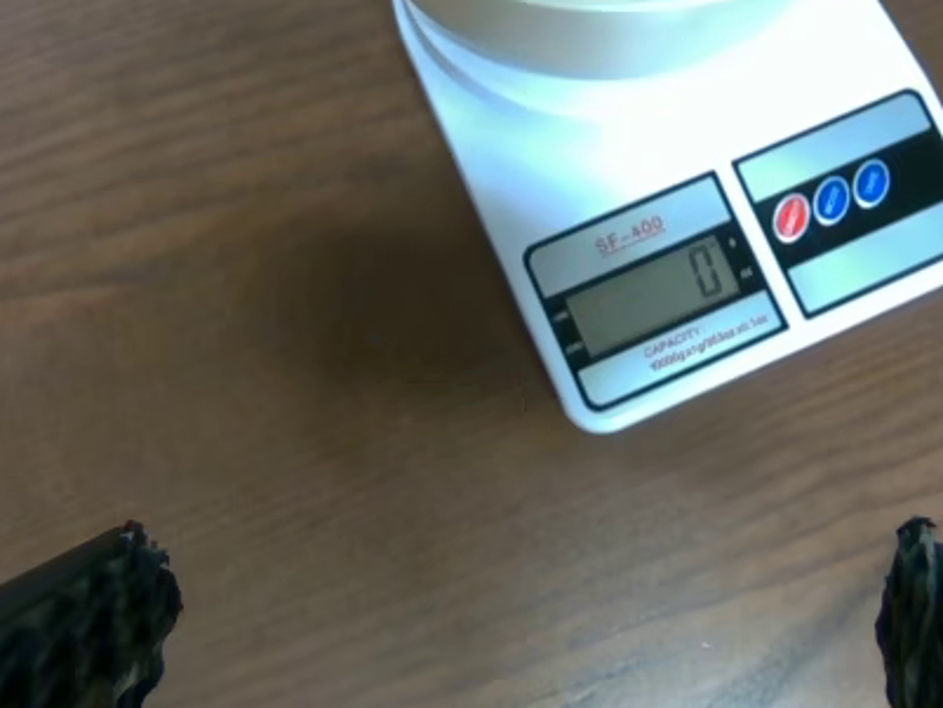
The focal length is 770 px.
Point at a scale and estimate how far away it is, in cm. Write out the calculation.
Location: (727, 203)
Edges: (483, 221), (900, 36)
Size in the image = √((900 − 483)² + (221 − 36)²) = 456 px
True size ≈ 15.1 cm
Depth = focal length × true size / size in the image = 770 × 15.1 / 456 = 25.5 cm
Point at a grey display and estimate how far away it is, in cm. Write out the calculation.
Location: (680, 281)
Edges: (579, 327), (728, 263)
Size in the image = √((728 − 579)² + (327 − 263)²) = 162 px
True size ≈ 5.1 cm
Depth = focal length × true size / size in the image = 770 × 5.1 / 162 = 24.2 cm
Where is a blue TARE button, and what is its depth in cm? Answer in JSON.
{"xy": [873, 179], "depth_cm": 24.3}
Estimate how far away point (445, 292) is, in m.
0.257
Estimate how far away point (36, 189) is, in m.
0.271
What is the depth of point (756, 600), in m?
0.230
